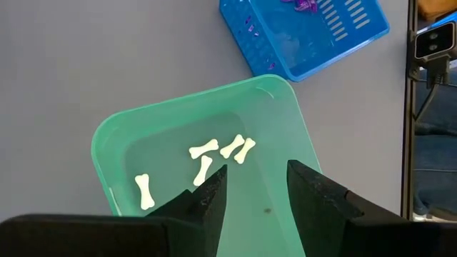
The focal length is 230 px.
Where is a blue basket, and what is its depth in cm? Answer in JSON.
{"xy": [293, 42], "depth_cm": 25.8}
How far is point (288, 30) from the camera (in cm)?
25.8
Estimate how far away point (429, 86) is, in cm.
32.2
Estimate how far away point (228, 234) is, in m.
0.20
